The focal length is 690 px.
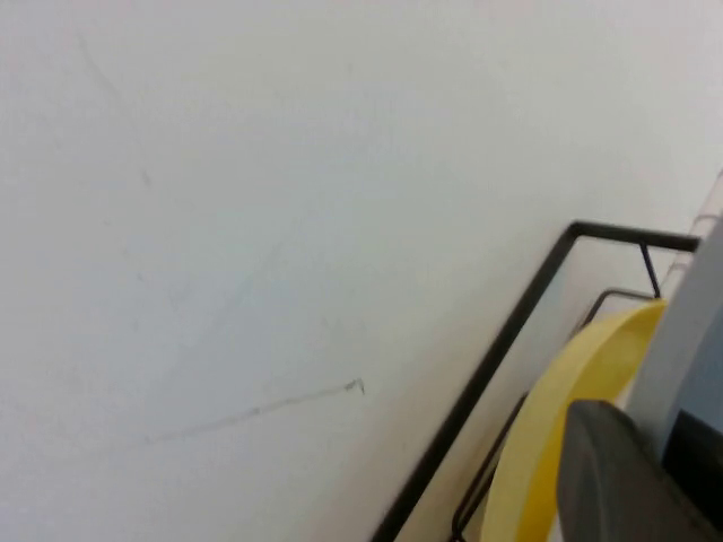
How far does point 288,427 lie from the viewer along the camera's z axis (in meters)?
0.259

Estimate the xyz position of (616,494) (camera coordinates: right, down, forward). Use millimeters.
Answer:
(31, 26, 84)

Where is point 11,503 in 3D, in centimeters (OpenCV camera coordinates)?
(-9.6, 6.2, 19.0)

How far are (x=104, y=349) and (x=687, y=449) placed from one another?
0.160 meters

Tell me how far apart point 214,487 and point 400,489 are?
10.8cm

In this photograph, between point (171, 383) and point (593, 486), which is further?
point (171, 383)

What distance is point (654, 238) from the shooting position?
1.181 ft

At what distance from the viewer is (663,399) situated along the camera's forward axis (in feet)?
0.336

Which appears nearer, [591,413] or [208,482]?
[591,413]

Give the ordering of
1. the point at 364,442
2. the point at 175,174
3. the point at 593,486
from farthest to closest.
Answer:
the point at 364,442 → the point at 175,174 → the point at 593,486

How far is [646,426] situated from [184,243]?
15.3cm

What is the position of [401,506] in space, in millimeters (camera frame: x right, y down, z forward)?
(17, 106, 319)

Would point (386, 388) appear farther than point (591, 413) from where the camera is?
Yes

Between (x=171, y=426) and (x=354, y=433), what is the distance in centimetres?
8.9

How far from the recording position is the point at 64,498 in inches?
7.80

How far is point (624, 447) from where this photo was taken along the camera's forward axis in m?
0.095

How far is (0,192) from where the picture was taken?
17.7cm

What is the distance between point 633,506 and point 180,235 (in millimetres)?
165

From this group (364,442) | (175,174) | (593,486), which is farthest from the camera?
(364,442)

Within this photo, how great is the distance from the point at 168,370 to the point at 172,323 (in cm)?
1.5

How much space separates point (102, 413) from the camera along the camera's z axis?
20.5 centimetres

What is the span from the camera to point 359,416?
0.287m

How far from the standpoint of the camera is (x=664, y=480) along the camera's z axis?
87mm
